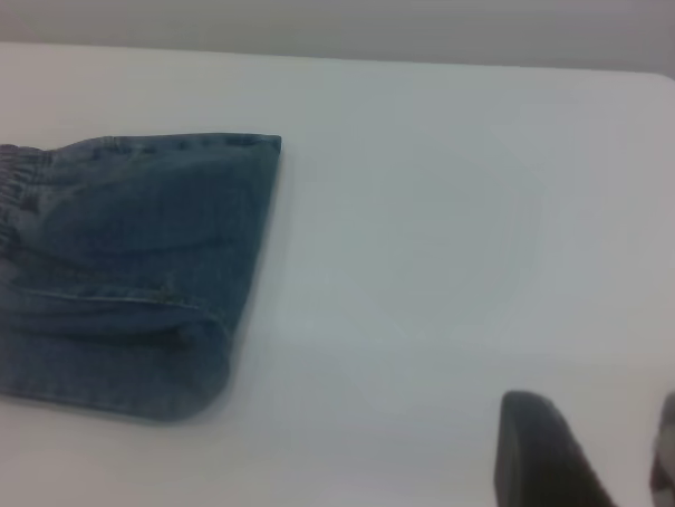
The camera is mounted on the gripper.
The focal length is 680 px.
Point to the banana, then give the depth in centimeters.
not in this picture

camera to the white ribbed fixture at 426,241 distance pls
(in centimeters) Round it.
not in frame

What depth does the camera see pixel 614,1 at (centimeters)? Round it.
72 cm

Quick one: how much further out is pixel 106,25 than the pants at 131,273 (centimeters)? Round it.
29 cm

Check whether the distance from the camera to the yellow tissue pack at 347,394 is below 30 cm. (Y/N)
not visible

